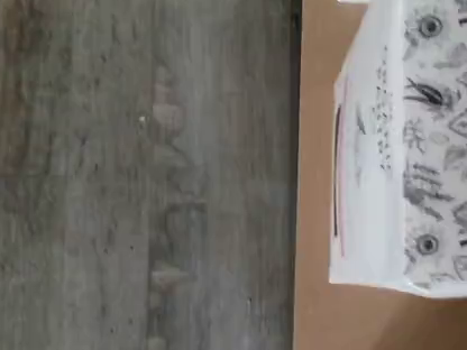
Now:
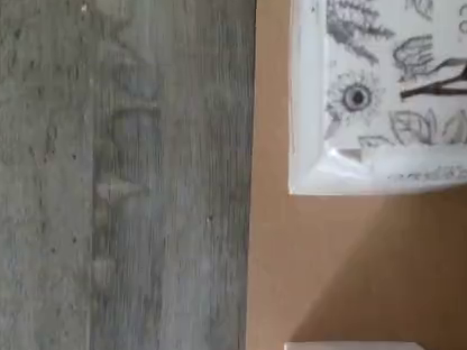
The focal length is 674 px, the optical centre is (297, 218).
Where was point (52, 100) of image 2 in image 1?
[113, 198]
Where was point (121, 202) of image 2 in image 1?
[172, 287]
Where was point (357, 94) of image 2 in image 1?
[428, 242]
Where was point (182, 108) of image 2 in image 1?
[226, 203]
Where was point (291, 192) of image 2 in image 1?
[330, 280]
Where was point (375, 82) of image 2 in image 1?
[441, 233]
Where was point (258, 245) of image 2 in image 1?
[303, 328]
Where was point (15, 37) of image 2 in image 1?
[81, 144]
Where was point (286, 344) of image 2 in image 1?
out of view
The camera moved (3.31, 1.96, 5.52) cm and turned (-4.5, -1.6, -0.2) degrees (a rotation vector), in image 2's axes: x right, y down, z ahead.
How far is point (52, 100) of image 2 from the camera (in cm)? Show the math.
Match in image 1: (113, 198)
Lens distortion: small
With the camera's turn undone = (113, 198) rotated by (4.5, 1.6, 0.2) degrees = (132, 145)
Parallax in x = 132 − 52 = 80 px
Pixels from centre = 132 − 297 = -165 px
Depth = (focal length × move right − pixels from centre × move ahead) / parallax = (674 × 3.31 − (-165) × 5.52) / 80 = (2230.94 − (-910.8)) / 80 = 3141.74 / 80 = 39.3 cm
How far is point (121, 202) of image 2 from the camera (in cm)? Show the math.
Match in image 1: (172, 287)
Lens distortion: small
With the camera's turn undone = (172, 287) rotated by (4.5, 1.6, 0.2) degrees = (192, 233)
Parallax in x = 192 − 121 = 71 px
Pixels from centre = 192 − 297 = -105 px
Depth = (focal length × move right − pixels from centre × move ahead) / parallax = (674 × 3.31 − (-105) × 5.52) / 71 = (2230.94 − (-579.6)) / 71 = 2810.54 / 71 = 39.6 cm
